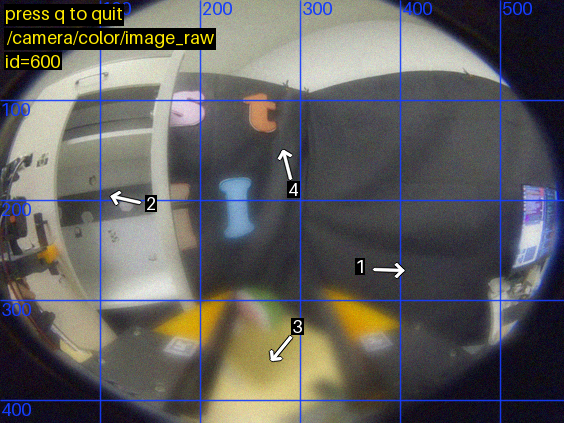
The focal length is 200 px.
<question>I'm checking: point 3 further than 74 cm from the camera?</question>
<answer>No</answer>
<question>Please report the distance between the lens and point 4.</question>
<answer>78.2 cm</answer>
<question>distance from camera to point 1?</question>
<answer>54.5 cm</answer>
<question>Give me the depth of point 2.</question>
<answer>38.1 cm</answer>
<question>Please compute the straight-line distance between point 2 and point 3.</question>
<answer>70.9 cm</answer>
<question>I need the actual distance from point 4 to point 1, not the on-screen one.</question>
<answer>71.3 cm</answer>
